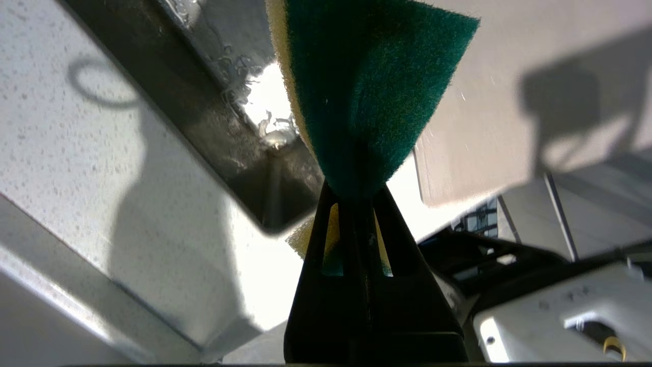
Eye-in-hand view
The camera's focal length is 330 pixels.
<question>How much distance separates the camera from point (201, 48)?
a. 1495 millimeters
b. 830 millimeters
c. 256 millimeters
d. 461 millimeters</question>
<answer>d.</answer>
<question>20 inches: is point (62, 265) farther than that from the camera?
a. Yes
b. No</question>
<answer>b.</answer>
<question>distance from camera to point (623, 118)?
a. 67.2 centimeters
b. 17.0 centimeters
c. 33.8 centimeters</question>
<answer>c.</answer>
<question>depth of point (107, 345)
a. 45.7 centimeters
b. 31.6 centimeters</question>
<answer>b.</answer>
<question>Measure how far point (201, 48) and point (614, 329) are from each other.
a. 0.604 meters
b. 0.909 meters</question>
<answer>a.</answer>
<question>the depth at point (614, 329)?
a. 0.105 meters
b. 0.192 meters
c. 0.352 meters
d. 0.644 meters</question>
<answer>c.</answer>
